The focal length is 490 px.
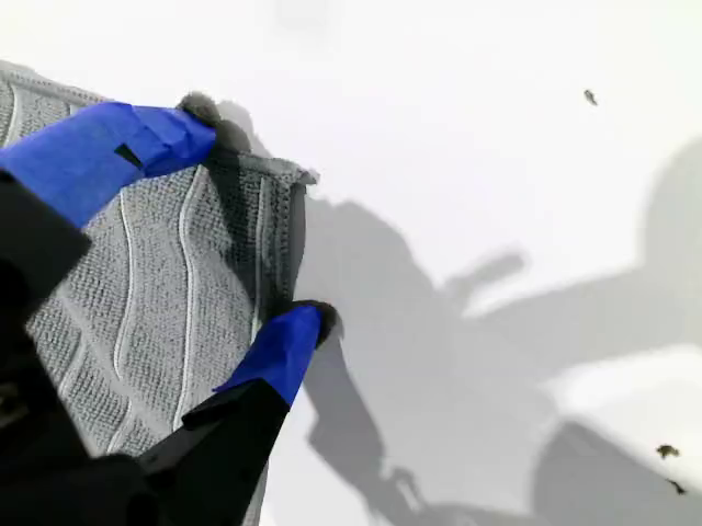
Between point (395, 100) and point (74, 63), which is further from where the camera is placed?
point (74, 63)

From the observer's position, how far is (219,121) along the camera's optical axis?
0.145 meters

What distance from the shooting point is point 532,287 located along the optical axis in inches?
4.51

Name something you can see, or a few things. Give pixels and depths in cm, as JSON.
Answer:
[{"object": "towel", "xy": [131, 285], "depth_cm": 17.6}]

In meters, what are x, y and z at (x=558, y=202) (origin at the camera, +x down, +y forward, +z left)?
(-0.013, 0.107, -0.044)

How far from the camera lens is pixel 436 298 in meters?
0.127

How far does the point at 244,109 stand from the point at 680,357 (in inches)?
4.85

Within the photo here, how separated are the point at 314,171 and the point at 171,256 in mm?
62

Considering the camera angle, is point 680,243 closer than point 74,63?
Yes

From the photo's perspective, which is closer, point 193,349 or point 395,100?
point 395,100

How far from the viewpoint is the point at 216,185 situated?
5.89 inches

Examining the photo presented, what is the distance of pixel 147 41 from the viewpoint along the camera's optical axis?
15.0 cm

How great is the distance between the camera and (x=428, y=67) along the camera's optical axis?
11.3 cm

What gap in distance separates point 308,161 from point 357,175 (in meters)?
0.015

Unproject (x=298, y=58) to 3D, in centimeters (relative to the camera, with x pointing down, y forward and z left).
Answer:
(-5.2, 12.8, 1.4)

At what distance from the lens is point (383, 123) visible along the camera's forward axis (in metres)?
0.122

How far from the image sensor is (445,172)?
118 millimetres

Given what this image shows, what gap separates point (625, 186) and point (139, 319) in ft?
0.519
